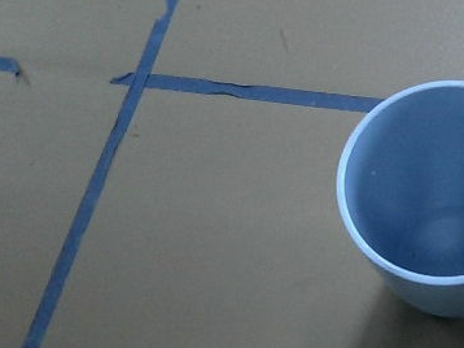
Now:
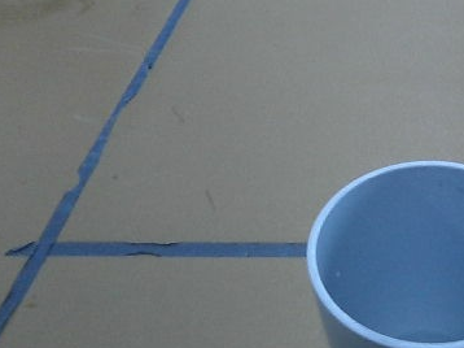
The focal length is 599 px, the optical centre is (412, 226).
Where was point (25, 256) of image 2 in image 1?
[126, 85]
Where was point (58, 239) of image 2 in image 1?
[152, 71]
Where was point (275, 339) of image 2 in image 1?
[333, 191]
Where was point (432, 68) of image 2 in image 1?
out of view
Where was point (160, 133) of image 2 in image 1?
out of view
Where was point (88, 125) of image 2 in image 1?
out of view
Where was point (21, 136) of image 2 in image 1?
out of view
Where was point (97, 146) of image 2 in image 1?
out of view
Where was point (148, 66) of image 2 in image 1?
out of view
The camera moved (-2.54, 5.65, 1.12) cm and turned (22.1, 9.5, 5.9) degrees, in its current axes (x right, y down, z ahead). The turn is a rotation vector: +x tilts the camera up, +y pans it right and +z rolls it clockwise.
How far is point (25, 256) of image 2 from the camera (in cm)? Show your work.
Match in image 1: (126, 85)
Lens distortion: small
Corrected for the turn = (126, 85) rotated by (-22.1, -9.5, -5.9) degrees = (-8, 356)
Disparity in y = 356 - 256 = 100 px
Pixels from centre = 356 - 226 = 130 px
Depth = (focal length * move down - pixels from centre * move ahead) / disparity = (599 * 5.65 - 130 * 1.12) / 100 = (3384.35 - 145.6) / 100 = 3238.75 / 100 = 32.4 cm
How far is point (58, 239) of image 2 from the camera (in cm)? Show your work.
Match in image 1: (152, 71)
Lens distortion: small
Corrected for the turn = (152, 71) rotated by (-22.1, -9.5, -5.9) degrees = (25, 338)
Disparity in y = 338 - 239 = 99 px
Pixels from centre = 338 - 226 = 112 px
Depth = (focal length * move down - pixels from centre * move ahead) / disparity = (599 * 5.65 - 112 * 1.12) / 99 = (3384.35 - 125.44) / 99 = 3258.91 / 99 = 32.9 cm
